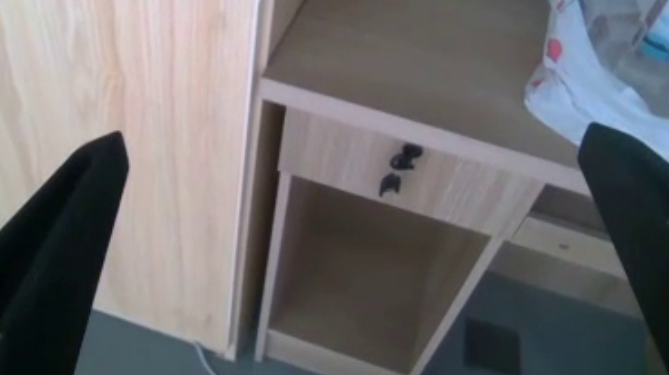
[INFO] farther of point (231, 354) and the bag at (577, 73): point (231, 354)
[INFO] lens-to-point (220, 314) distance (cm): 90
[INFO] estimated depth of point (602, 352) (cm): 117
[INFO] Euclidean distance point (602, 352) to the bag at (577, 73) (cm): 78
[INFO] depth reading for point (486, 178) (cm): 62
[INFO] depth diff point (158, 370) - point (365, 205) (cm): -17
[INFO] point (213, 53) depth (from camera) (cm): 57
